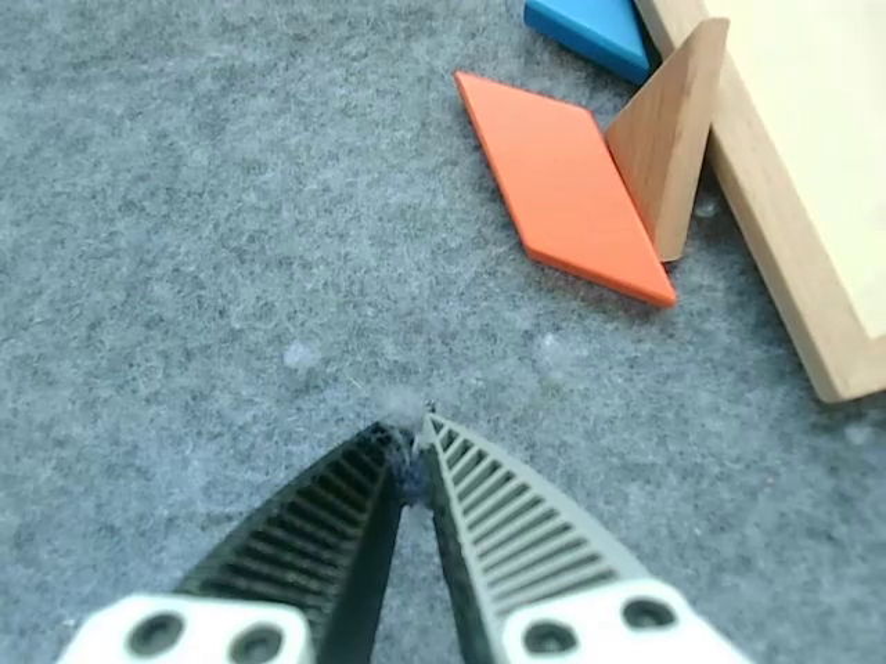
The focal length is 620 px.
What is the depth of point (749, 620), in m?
0.128
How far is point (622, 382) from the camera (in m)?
0.142
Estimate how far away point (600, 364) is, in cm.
14.3
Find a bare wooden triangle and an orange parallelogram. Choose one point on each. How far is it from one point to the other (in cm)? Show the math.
Bare wooden triangle: pixel (672, 139), depth ≈ 13.5 cm
Orange parallelogram: pixel (565, 188), depth ≈ 14.3 cm
Offset across the image ≈ 2.3 cm
Depth offset = 14.3 − 13.5 = 0.8 cm
Straight-line distance = √(offset across the image² + depth offset²) = √(2.3² + 0.8²) = 2.4 cm
